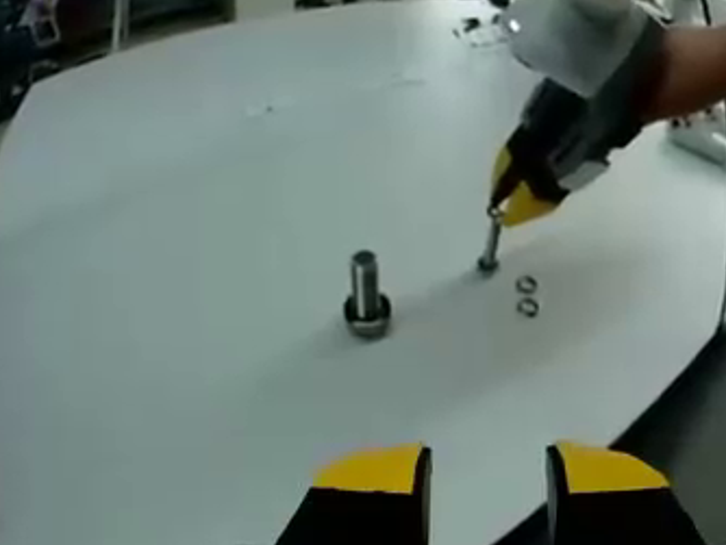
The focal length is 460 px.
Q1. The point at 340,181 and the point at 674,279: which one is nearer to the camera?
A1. The point at 674,279 is closest.

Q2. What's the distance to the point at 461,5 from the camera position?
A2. The depth is 1204 millimetres.

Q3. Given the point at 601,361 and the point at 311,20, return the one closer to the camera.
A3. That's the point at 601,361.

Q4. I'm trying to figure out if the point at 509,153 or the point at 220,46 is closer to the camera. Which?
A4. It's the point at 509,153.

